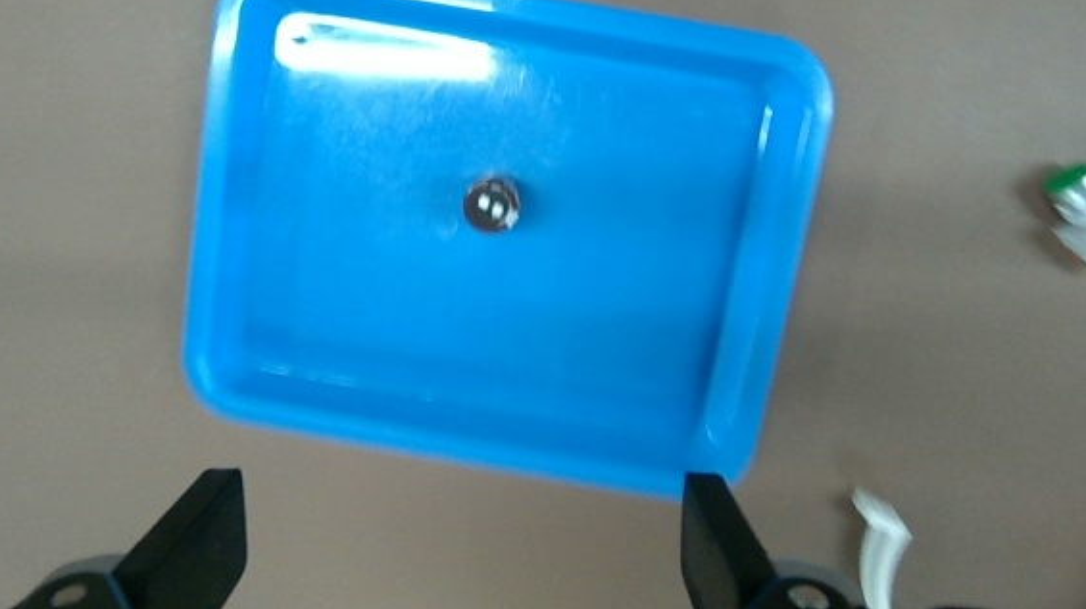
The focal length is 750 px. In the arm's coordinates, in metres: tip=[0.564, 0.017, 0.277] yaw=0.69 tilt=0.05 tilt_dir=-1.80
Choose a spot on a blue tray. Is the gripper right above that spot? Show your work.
Blue tray: at (754, 339)
Going straight down, the gripper lands at: (512, 280)
Offset right in the image ≈ 0.137 m
Offset up in the image ≈ -0.030 m
Image right, in the arm's axes = (cos(yaw), sin(yaw)) = (cos(0.69), sin(0.69)) = (0.771, 0.637)
Image up, in the arm's axes = (-sin(yaw), cos(yaw)) = (-0.637, 0.771)
Move = offset right × image right + offset up × image up = 0.137 × (0.771, 0.637) + (-0.030) × (-0.637, 0.771) = (0.125, 0.064) m
Goal = tip + move = (0.564, 0.017) + (0.125, 0.064) = (0.689, 0.081) m
Distance to move = √(0.125² + 0.064²) = 0.140 m
Lined up (within 0.02 m)? 0.140 ≥ 0.02, so no
